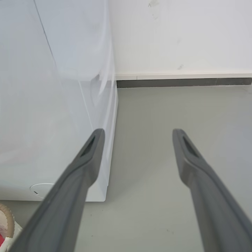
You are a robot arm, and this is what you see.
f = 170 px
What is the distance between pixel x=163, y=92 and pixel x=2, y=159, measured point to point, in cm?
70.6 centimeters

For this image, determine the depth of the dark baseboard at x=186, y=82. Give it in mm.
857 millimeters

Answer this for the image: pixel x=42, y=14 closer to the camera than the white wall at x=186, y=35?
yes

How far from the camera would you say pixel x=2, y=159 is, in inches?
13.0 inches

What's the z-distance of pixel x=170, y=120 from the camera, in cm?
70.5 centimeters

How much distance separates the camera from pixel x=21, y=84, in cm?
21.2 centimeters

